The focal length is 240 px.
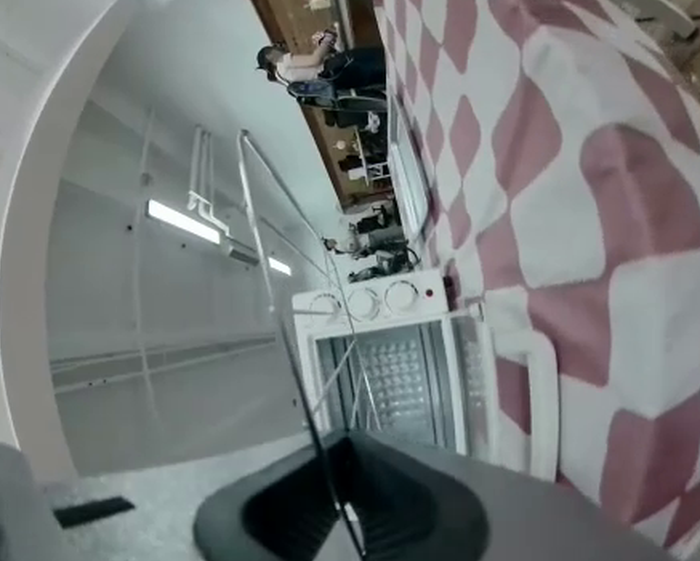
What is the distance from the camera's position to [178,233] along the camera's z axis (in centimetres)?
307.8

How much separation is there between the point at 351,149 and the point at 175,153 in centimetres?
275.1

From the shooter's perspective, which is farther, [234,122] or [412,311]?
[234,122]

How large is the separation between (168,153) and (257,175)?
1.672 m

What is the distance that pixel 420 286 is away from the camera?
14.76 inches

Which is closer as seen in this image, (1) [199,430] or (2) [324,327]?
(2) [324,327]

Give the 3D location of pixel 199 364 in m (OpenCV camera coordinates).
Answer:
(-2.184, 1.156, 3.026)

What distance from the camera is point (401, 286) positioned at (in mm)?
369

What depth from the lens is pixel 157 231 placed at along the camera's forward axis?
2.680m

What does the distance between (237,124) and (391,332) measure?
149.28 inches

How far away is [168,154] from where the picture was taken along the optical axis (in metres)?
2.741

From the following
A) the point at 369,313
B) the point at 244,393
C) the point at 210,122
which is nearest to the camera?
the point at 369,313

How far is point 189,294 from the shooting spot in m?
3.145

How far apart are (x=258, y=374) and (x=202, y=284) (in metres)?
2.144

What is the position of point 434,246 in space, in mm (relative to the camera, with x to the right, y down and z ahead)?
(170, -72, 475)

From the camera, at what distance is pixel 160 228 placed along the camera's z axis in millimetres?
2744

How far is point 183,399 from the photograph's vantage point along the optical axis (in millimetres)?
2551

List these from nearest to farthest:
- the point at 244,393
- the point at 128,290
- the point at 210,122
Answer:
1. the point at 128,290
2. the point at 210,122
3. the point at 244,393

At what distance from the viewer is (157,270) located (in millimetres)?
2617

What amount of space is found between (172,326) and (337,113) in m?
3.594

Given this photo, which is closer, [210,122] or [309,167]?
[210,122]

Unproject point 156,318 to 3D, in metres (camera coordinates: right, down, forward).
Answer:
(-2.351, 0.387, 2.462)

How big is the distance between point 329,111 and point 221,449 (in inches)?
202.37
